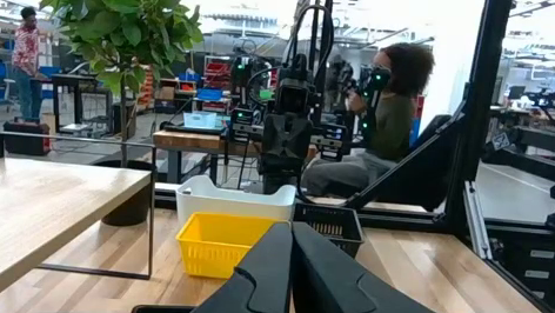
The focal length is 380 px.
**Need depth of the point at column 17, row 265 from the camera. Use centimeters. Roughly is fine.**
23cm

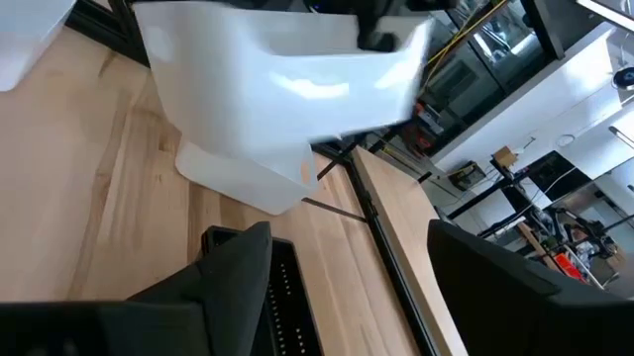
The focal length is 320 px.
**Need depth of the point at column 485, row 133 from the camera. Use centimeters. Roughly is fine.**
416cm

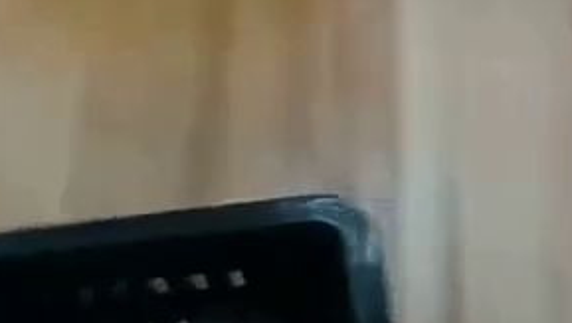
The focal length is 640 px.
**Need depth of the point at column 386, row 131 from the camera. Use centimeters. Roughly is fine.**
17cm

